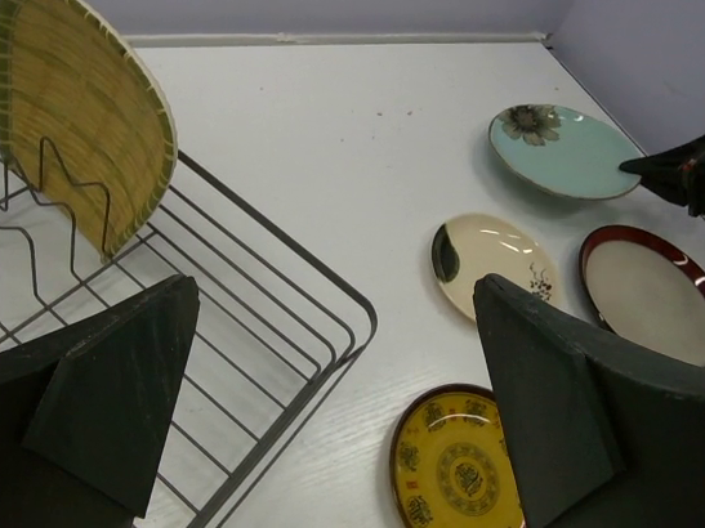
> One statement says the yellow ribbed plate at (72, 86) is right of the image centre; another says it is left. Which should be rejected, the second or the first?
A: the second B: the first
B
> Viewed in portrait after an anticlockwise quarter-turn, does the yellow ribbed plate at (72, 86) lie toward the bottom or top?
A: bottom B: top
A
